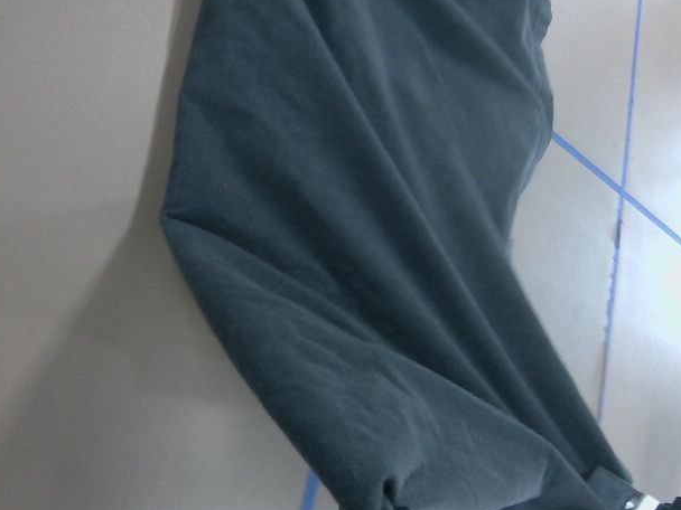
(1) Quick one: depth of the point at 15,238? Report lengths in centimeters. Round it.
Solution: 25
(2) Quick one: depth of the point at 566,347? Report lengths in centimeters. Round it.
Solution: 56
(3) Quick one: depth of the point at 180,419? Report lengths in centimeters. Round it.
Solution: 30
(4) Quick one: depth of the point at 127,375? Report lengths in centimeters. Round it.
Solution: 28
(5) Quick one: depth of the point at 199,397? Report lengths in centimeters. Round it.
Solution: 30
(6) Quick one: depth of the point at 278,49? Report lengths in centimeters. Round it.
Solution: 32
